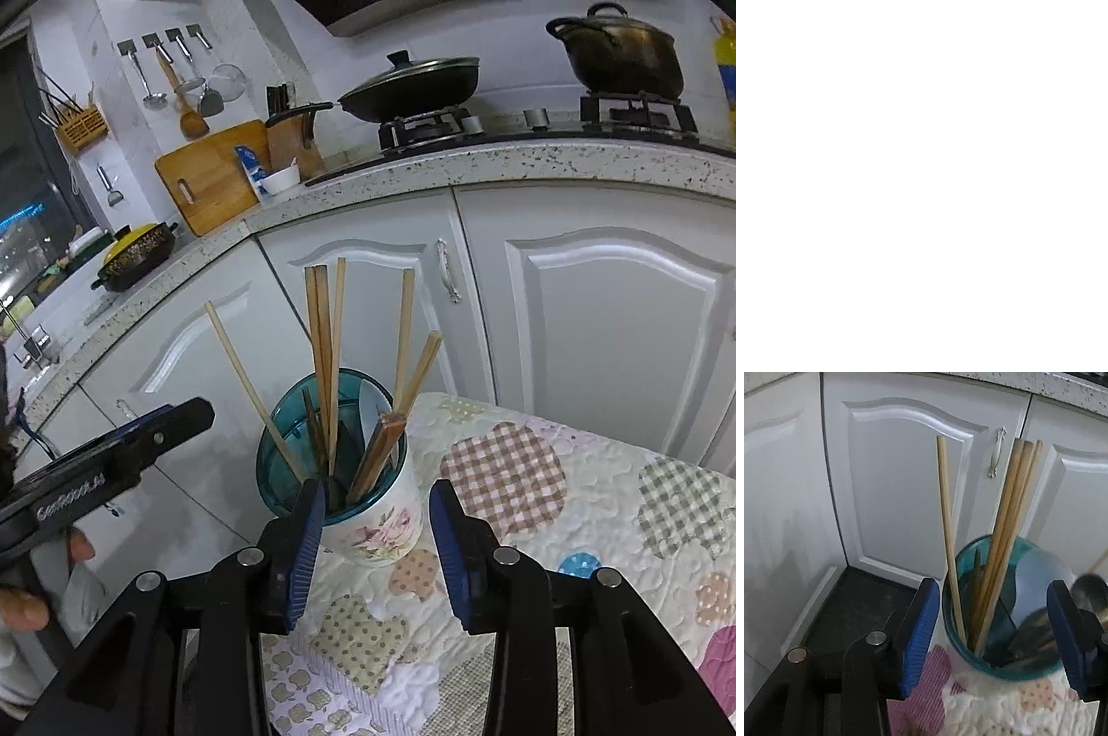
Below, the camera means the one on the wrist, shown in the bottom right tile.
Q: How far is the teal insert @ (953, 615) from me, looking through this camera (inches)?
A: 8.2 in.
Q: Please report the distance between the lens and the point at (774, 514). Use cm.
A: 53.4 cm.
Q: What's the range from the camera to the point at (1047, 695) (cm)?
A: 26.3 cm.
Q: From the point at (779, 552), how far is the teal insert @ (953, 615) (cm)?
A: 53.2 cm.
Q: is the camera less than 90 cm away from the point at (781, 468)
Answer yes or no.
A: Yes.
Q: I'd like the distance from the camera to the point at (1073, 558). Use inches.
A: 23.4 in.
